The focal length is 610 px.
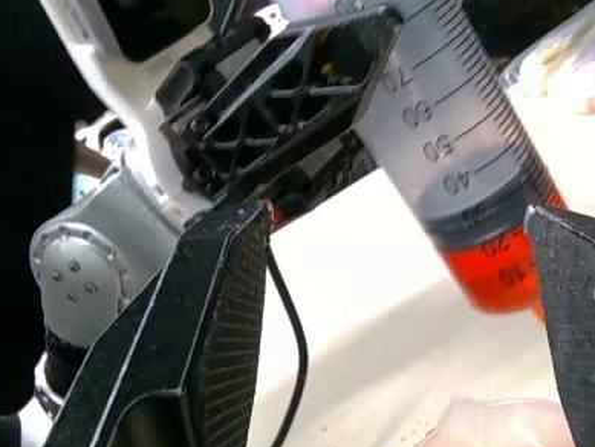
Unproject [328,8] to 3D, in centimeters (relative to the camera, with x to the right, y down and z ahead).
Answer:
(0.9, -6.0, 16.5)

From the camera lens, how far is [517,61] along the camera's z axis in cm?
70.2

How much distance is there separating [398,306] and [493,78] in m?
0.36

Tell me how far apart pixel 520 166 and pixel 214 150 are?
0.09 metres

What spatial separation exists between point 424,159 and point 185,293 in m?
0.12

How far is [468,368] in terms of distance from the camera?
0.41 meters

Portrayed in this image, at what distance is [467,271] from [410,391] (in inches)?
10.15

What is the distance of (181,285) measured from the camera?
0.240ft

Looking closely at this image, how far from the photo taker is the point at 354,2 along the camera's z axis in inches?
6.34

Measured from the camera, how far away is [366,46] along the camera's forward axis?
0.15 m

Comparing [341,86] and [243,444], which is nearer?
[243,444]

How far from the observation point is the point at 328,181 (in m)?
0.19

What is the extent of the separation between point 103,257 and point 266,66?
0.404 ft

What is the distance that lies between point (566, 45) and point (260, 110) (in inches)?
24.17

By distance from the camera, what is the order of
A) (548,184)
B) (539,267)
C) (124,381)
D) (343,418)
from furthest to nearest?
(343,418) > (548,184) > (539,267) > (124,381)

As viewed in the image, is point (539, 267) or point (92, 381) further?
point (539, 267)

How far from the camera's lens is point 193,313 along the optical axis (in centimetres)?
6.9

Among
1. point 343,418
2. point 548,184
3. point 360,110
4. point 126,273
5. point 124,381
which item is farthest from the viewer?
point 343,418

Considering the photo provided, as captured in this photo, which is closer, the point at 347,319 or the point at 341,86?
the point at 341,86

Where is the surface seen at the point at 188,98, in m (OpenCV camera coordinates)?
(-0.033, -0.039, 0.190)

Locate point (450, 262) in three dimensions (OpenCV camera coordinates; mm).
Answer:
(51, 13, 197)

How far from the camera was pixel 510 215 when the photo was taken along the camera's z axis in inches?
7.05

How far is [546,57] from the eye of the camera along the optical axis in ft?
2.20
